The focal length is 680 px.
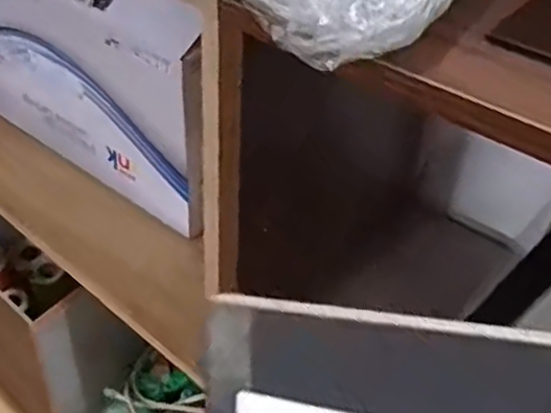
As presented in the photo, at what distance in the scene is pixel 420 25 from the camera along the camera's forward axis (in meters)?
0.323

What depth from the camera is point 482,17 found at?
38.4 cm

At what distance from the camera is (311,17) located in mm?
312

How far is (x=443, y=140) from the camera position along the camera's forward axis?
2.437ft

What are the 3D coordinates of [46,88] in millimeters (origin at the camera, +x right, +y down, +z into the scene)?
(-307, -158, 867)

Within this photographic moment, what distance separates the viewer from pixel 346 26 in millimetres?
310

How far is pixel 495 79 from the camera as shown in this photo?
0.348 metres

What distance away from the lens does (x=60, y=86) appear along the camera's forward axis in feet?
2.714

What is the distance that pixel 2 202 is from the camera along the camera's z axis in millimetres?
1037

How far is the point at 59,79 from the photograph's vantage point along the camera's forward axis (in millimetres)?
816
